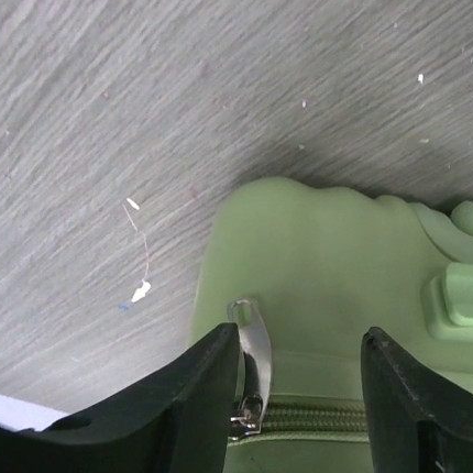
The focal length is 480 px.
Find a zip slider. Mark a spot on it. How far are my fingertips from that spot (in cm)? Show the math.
Where the fingertips would meet: pixel (295, 325), depth ~ 14.9 cm
Zip slider: pixel (248, 416), depth ~ 14.1 cm
Ahead = object depth - fingertip depth = 14.1 - 14.9 = -0.8 cm
Right of the fingertips ~ -1.4 cm
Down from the fingertips ~ 2.6 cm
Total distance = sqrt(ahead**2 + right**2 + down**2) = sqrt((-0.8)**2 + (-1.4)**2 + 2.6**2) = 3.1 cm
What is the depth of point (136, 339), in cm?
38.4
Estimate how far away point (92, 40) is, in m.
0.18
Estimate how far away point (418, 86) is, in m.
0.20
